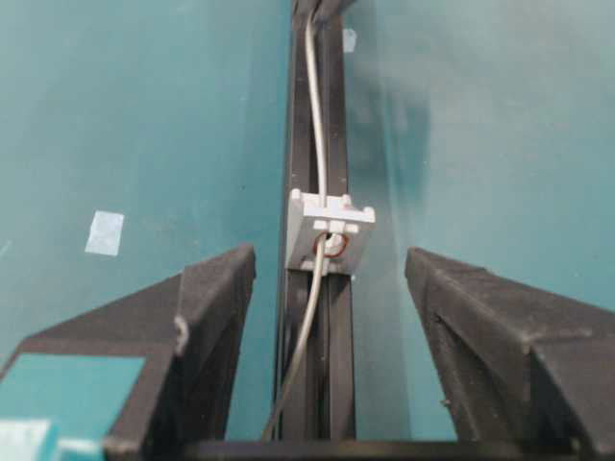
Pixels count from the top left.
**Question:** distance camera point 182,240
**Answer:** 23 centimeters

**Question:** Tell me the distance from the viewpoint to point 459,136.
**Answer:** 28 centimeters

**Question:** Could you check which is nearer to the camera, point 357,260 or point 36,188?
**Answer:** Point 357,260

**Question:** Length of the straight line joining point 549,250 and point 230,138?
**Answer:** 14 centimeters

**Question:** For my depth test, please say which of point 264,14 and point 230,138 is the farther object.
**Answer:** Point 264,14

